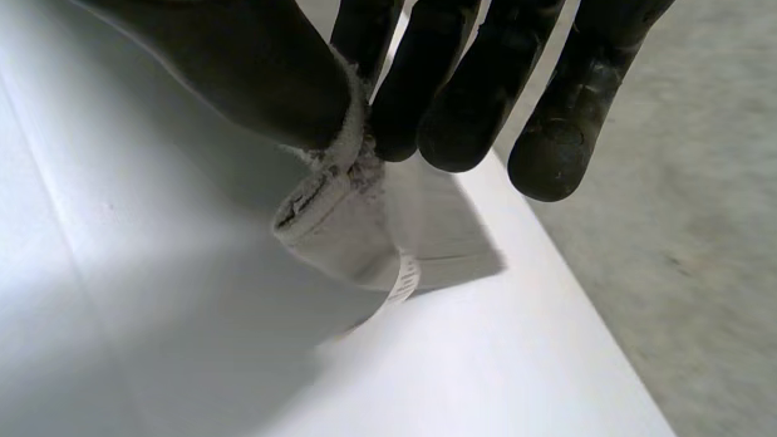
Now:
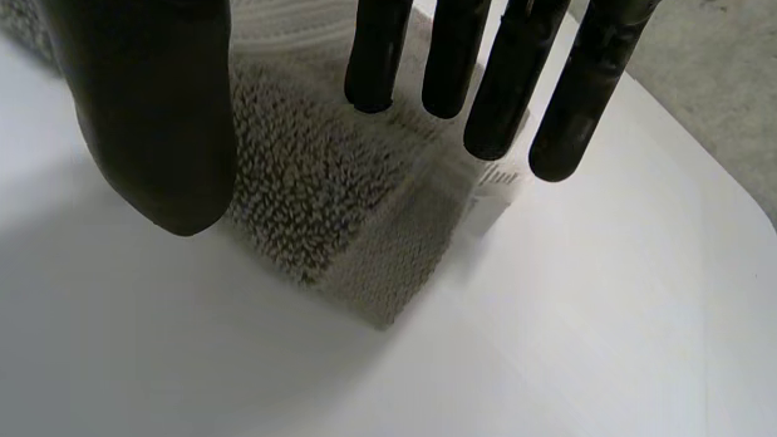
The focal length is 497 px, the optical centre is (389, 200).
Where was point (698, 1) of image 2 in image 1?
[664, 259]
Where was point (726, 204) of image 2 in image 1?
out of view
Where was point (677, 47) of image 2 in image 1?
[638, 293]
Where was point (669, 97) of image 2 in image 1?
[625, 337]
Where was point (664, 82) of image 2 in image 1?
[622, 321]
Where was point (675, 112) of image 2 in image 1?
[629, 353]
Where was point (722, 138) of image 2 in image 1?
[669, 392]
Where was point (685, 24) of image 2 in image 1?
[649, 276]
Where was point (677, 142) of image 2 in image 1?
[618, 394]
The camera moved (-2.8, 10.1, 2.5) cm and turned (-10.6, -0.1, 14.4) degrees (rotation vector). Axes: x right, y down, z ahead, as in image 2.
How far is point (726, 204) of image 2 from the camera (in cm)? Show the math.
In image 1: out of view, so can't triangulate
Estimated depth ≈ 48.0 cm
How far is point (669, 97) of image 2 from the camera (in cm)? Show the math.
In image 1: (625, 337)
Lens distortion: small
Corrected for the turn = (625, 337) rotated by (10.6, 0.1, -14.4) degrees = (636, 182)
Parallax in y = 182 - 97 = 85 px
Pixels from centre = 182 - 200 = -18 px
Depth = (focal length · move down - pixels from centre · move ahead) / parallax = (497 · 10.1 - (-18) · 2.5) / 85 = (5019.7 - (-45)) / 85 = 5064.7 / 85 = 59.6 cm
